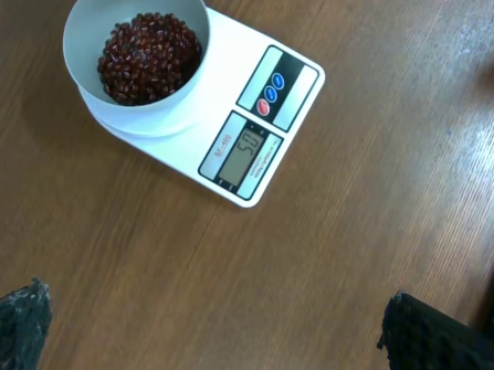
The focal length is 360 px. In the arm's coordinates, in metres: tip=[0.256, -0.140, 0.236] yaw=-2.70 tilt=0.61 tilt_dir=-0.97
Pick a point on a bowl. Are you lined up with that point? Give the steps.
Bowl: pixel (109, 3)
Going straight down, the gripper lands at: (249, 257)
Offset right in the image ≈ -0.118 m
Offset up in the image ≈ 0.218 m
Image right, in the arm's axes = (cos(yaw), sin(yaw)) = (cos(-2.70), sin(-2.70)) = (-0.904, -0.427)
Image up, in the arm's axes = (-sin(yaw), cos(yaw)) = (0.427, -0.904)
Move = offset right × image right + offset up × image up = -0.118 × (-0.904, -0.427) + 0.218 × (0.427, -0.904) = (0.200, -0.147) m
New position = tip + move = (0.256, -0.140) + (0.200, -0.147) = (0.456, -0.287) m
Length of the move = √(0.200² + (-0.147)²) = 0.248 m
Lined up (within 0.02 m)? 0.248 ≥ 0.02, so no
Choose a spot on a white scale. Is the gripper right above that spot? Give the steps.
White scale: pixel (252, 95)
Going straight down, the gripper lands at: (249, 257)
Offset right in the image ≈ 0.003 m
Offset up in the image ≈ 0.150 m
Image right, in the arm's axes = (cos(yaw), sin(yaw)) = (cos(-2.70), sin(-2.70)) = (-0.904, -0.427)
Image up, in the arm's axes = (-sin(yaw), cos(yaw)) = (0.427, -0.904)
Move = offset right × image right + offset up × image up = 0.003 × (-0.904, -0.427) + 0.150 × (0.427, -0.904) = (0.061, -0.137) m
New position = tip + move = (0.256, -0.140) + (0.061, -0.137) = (0.317, -0.277) m
Length of the move = √(0.061² + (-0.137)²) = 0.150 m
Lined up (within 0.02 m)? 0.150 ≥ 0.02, so no
